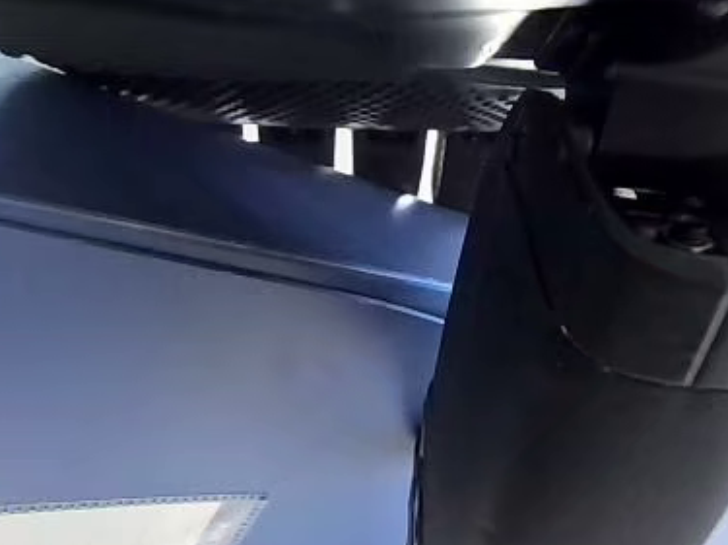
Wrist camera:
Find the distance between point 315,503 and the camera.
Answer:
about 11.2 centimeters
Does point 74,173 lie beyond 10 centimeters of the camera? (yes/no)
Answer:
no
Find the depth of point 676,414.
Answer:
about 6.2 centimeters
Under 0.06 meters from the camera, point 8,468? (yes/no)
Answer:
no
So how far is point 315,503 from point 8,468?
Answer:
about 5.2 centimeters
